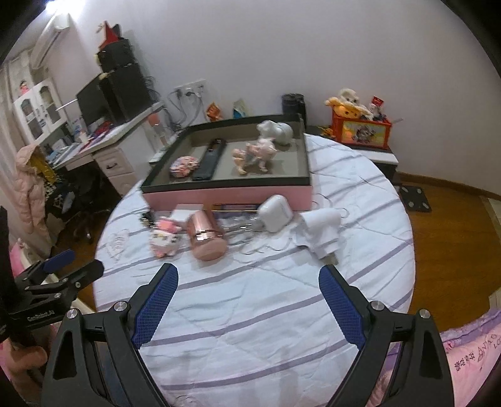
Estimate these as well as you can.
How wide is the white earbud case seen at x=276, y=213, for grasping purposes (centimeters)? about 4.2 centimeters
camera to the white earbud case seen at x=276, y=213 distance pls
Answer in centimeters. about 24.1 centimeters
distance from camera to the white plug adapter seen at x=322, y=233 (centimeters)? about 19.9 centimeters
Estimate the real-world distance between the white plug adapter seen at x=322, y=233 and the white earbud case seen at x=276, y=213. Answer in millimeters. about 67 millimeters
